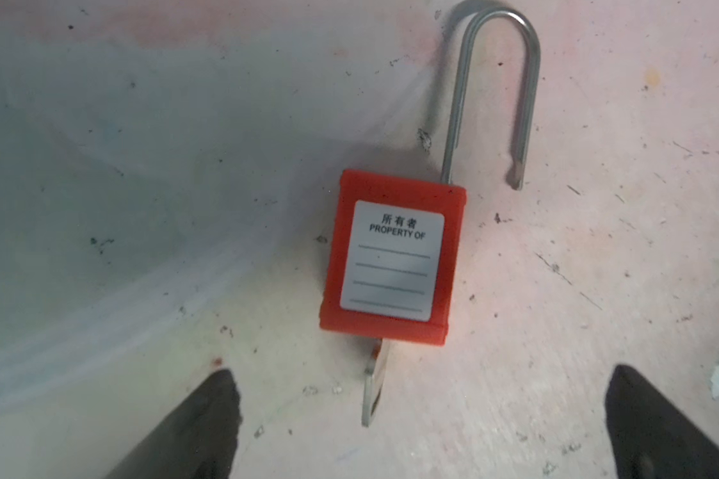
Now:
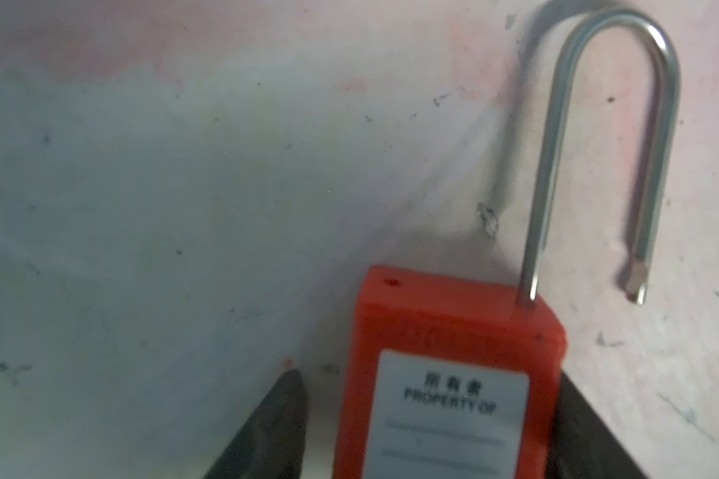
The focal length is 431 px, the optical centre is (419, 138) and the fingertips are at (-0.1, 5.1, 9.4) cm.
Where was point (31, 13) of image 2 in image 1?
[127, 1]
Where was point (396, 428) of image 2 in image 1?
[365, 248]
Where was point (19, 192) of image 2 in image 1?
[112, 119]
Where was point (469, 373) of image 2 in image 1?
[409, 214]
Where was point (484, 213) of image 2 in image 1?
[422, 135]
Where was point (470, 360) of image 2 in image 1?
[409, 206]
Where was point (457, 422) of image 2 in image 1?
[401, 244]
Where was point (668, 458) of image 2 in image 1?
[542, 296]
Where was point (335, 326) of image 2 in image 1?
[325, 208]
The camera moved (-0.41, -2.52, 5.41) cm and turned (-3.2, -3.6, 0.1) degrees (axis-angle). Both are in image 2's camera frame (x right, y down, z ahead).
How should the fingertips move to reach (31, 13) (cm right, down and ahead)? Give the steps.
Match in image 1: (127, 1)
Lens distortion: small
Corrected for the turn = (127, 1) rotated by (3.2, 3.6, -0.1) degrees = (160, -20)
Shift in x = 160 - 31 = 129 px
Pixels from centre = 160 - 419 = -259 px
Depth = (focal length * move right - pixels from centre * move ahead) / shift = (431 * (-0.41) - (-259) * 5.41) / 129 = (-176.71 - (-1401.19)) / 129 = 1224.48 / 129 = 9.5 cm
Right of the camera = (x - centre x) * depth / focal length = (31 - 419) * 9.5 / 431 = -8.6 cm
Down from the camera = (y - centre y) * depth / focal length = (13 - 138) * 9.5 / 431 = -2.8 cm
From the fingertips = (right, down, depth) - fingertips = (-8.6, -2.8, 9.5) - (-0.1, 5.1, 9.4) = (-8.5, -7.9, 0.1) cm
Between the fingers? no
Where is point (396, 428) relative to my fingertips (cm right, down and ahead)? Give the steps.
Match in image 1: (365, 248)
Lens distortion: small
Corrected for the turn = (365, 248) rotated by (3.2, 3.6, -0.1) degrees = (393, 222)
Shift in y = 222 - 428 = -206 px
Pixels from centre = 222 - 138 = 84 px
Depth = (focal length * move down - pixels from centre * move ahead) / shift = (431 * (-2.52) - 84 * 5.41) / (-206) = (-1086.12 - 454.44) / (-206) = -1540.56 / (-206) = 7.5 cm
Right of the camera ~ -0.4 cm
Down from the camera ~ 4.7 cm
From the fingertips = (right, down, depth) - fingertips = (-0.4, 4.7, 7.5) - (-0.1, 5.1, 9.4) = (-0.3, -0.4, -1.9) cm
Between the fingers? maybe
